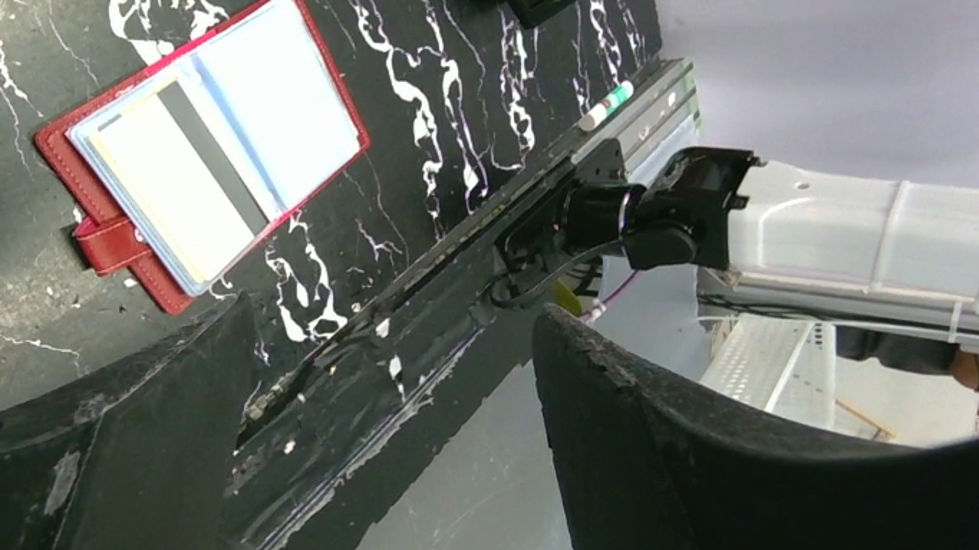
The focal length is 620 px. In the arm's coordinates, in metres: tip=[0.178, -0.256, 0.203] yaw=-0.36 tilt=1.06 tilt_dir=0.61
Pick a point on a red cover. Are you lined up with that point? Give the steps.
Red cover: pixel (106, 234)
Where the gripper would land if lowered straight down: (110, 251)
Offset right in the image ≈ -0.002 m
Offset up in the image ≈ 0.008 m
Image right, in the arm's axes = (cos(yaw), sin(yaw)) = (cos(-0.36), sin(-0.36)) = (0.936, -0.352)
Image up, in the arm's axes = (-sin(yaw), cos(yaw)) = (0.352, 0.936)
Move = offset right * image right + offset up * image up = -0.002 * (0.936, -0.352) + 0.008 * (0.352, 0.936) = (0.001, 0.008) m
Goal = tip + move = (0.178, -0.256) + (0.001, 0.008) = (0.179, -0.248) m
Distance to move = sqrt(0.001^2 + 0.008^2) = 0.008 m
Lined up (within 0.02 m)? 0.008 < 0.02, so yes
